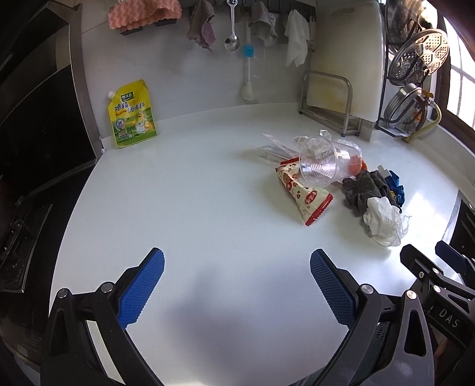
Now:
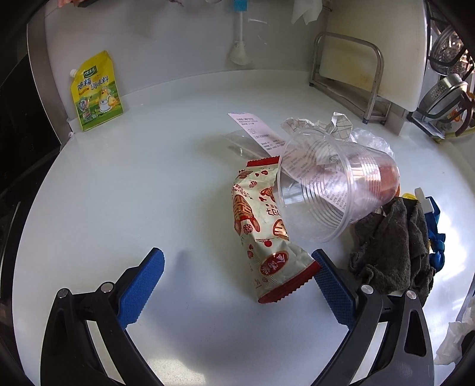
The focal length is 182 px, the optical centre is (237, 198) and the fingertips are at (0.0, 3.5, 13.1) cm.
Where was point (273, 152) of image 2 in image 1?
[293, 155]
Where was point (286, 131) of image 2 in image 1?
[294, 144]
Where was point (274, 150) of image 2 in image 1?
[292, 154]
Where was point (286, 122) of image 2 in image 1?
[294, 139]
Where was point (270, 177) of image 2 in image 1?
[297, 166]
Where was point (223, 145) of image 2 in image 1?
[255, 154]
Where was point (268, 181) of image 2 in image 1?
[296, 169]
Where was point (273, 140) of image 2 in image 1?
[288, 149]
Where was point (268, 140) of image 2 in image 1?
[286, 149]
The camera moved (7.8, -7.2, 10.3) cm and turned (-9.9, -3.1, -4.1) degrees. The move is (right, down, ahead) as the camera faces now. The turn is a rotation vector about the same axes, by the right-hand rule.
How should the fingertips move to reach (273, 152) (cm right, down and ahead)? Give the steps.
In image 1: (293, 155)
Lens distortion: small
With the camera's turn undone = (293, 155) rotated by (9.9, 3.1, 4.1) degrees = (312, 124)
Parallax in x = 312 − 273 = 39 px
Pixels from centre = 312 − 237 = 75 px
Depth = (focal length × move right − pixels from centre × move ahead) / parallax = (182 × 7.8 − 75 × 10.3) / 39 = (1419.6 − 772.5) / 39 = 647.1 / 39 = 16.6 cm
Right of the camera ≈ 3.4 cm
Down from the camera ≈ -4.4 cm
Offset = (right, down, depth) − fingertips = (3.4, -4.4, 16.6) − (0.0, 3.5, 13.1) = (3.4, -7.9, 3.5) cm
Between the fingers? no
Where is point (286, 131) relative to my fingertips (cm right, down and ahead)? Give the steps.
In image 1: (294, 144)
Lens distortion: too large to triangulate
Depth by eye ≈ 17.1 cm
Right of the camera ≈ 4.9 cm
Down from the camera ≈ -6.9 cm
Offset = (right, down, depth) − fingertips = (4.9, -6.9, 17.1) − (0.0, 3.5, 13.1) = (4.9, -10.4, 4.0) cm
Between the fingers? no
